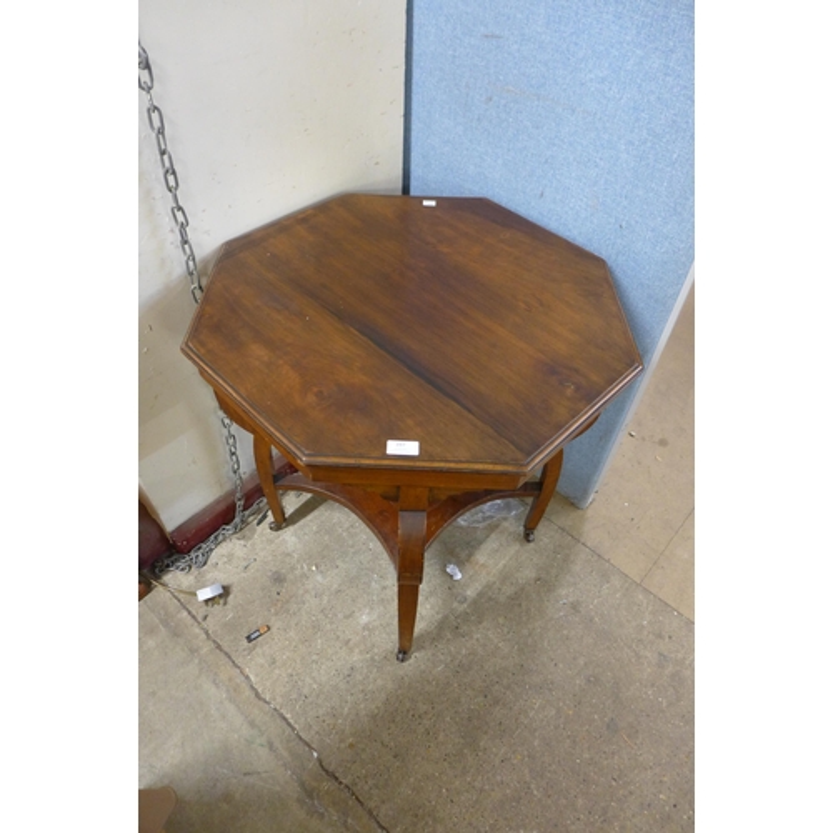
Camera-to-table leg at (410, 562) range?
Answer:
~1.82 meters
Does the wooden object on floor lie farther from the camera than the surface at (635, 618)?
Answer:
no
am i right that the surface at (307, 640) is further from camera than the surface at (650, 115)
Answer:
yes
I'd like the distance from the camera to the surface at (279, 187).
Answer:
~1.96 meters
